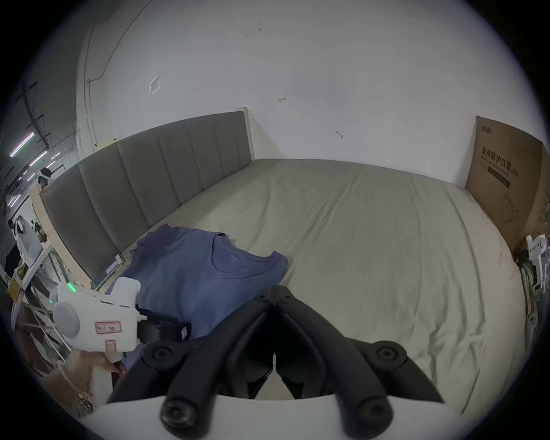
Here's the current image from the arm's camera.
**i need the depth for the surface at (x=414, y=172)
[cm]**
69.7 centimeters

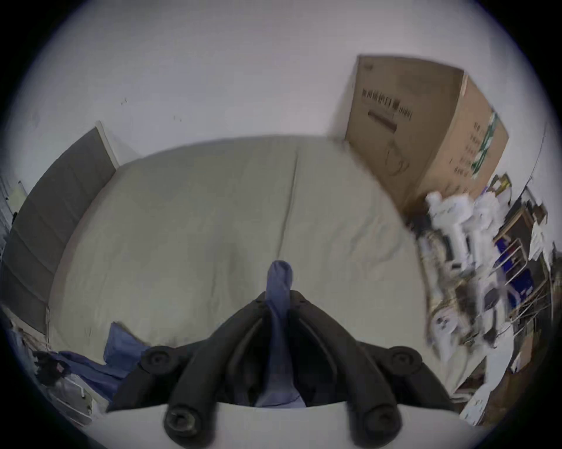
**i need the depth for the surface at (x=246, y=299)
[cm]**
29.7 centimeters

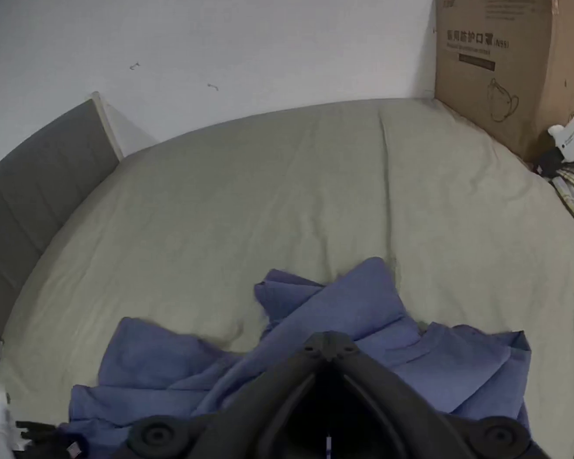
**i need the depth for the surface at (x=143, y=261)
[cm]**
40.5 centimeters

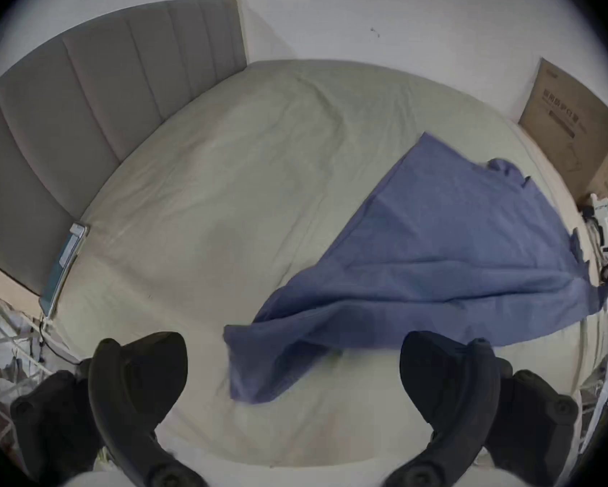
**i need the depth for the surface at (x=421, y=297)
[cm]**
16.2 centimeters

